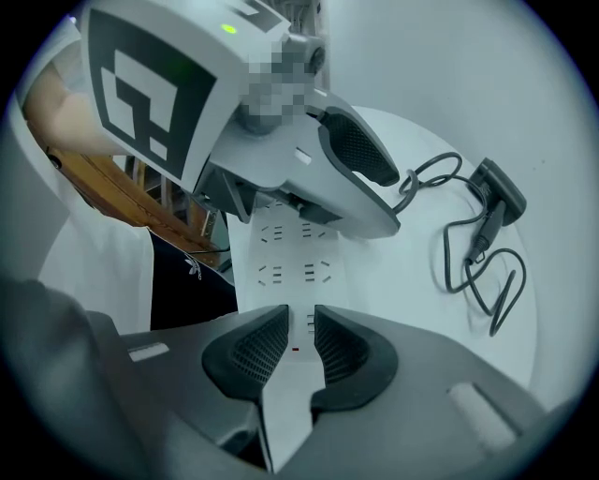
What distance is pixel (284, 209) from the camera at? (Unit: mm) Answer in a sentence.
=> From the look of it, pixel (284, 209) is 136 mm from the camera.
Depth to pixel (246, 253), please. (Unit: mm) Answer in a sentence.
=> In this image, the depth of pixel (246, 253) is roughly 165 mm.
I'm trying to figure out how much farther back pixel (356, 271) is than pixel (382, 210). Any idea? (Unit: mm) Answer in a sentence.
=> In this image, pixel (356, 271) is behind pixel (382, 210) by roughly 43 mm.
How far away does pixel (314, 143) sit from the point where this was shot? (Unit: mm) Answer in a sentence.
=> The distance from the camera to pixel (314, 143) is 82 mm.
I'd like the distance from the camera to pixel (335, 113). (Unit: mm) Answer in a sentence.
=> Pixel (335, 113) lies at roughly 96 mm from the camera.
